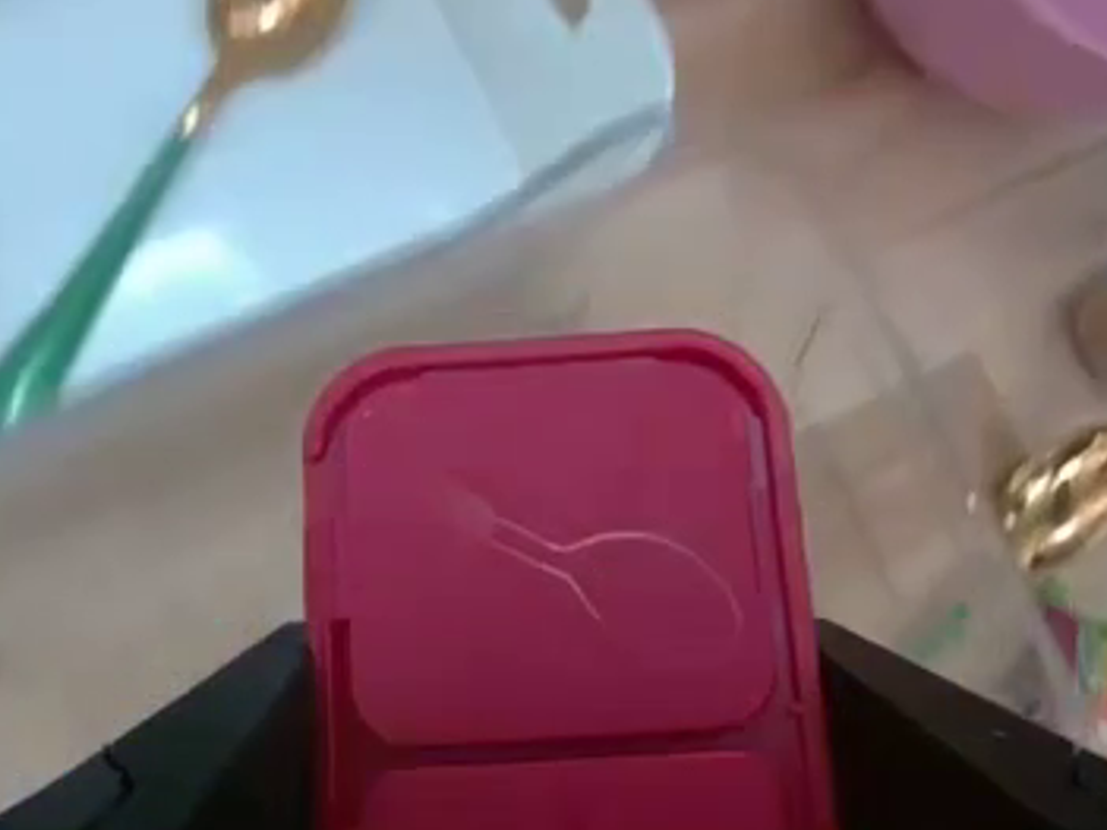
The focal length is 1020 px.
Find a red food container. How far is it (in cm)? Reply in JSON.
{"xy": [556, 670], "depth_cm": 8.8}
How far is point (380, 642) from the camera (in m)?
0.09
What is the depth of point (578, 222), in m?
0.30
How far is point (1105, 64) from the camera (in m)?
0.26
